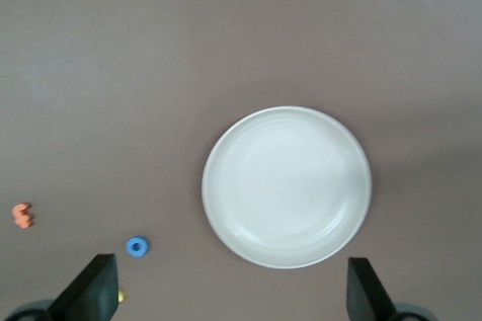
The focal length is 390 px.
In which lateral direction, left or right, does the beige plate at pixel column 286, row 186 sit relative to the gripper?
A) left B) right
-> B) right
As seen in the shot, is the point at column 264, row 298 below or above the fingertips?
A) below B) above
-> A) below
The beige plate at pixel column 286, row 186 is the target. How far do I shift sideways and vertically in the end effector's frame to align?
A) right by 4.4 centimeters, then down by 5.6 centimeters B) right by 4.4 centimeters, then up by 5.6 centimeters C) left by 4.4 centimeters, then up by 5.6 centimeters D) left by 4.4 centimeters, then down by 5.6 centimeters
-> A) right by 4.4 centimeters, then down by 5.6 centimeters
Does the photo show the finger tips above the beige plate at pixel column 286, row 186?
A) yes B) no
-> B) no
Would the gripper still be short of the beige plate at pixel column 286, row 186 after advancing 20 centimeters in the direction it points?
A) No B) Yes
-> B) Yes
